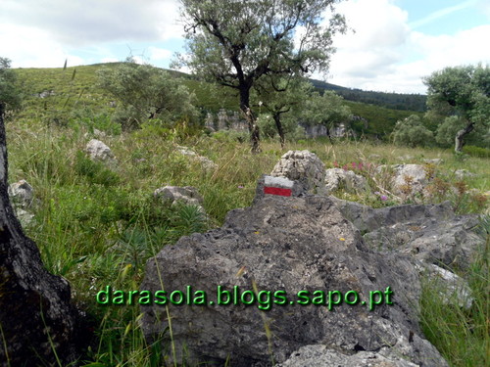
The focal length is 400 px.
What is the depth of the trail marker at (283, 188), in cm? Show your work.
Edges: (255, 192), (304, 188)
Real span parallel to the image plane ≈ 28.2 cm
Apparent span = √((304 - 255)² + (192 - 188)²) = 49 px
Depth = focal length × real span / apparent span = 400 × 28.2 / 49 = 230.2 cm
